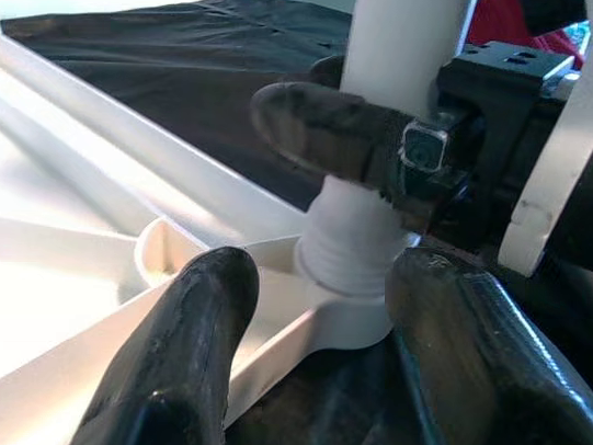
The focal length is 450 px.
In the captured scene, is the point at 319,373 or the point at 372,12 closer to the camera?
the point at 372,12

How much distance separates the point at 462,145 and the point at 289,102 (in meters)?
0.055

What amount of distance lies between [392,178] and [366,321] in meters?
0.074

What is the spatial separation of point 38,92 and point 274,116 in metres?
0.309

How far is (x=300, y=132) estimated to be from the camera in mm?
143

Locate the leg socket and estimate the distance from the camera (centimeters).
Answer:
(351,286), 17.3 centimeters

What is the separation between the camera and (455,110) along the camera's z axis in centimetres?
12.8

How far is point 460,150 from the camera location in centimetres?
12.7

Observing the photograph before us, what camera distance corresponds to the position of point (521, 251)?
12.1cm

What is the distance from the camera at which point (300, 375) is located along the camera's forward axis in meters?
0.182

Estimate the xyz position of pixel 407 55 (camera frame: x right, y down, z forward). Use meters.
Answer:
(0.032, -0.048, 0.129)

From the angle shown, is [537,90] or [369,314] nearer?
[537,90]

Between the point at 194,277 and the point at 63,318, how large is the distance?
0.138 m

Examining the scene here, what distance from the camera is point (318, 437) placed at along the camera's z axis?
0.531 feet

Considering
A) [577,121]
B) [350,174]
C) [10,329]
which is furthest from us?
[10,329]

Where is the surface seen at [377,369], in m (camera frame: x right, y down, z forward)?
(0.035, 0.062, 0.187)

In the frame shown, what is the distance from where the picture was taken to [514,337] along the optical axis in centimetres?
6.3

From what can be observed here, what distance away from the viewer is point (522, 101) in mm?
115
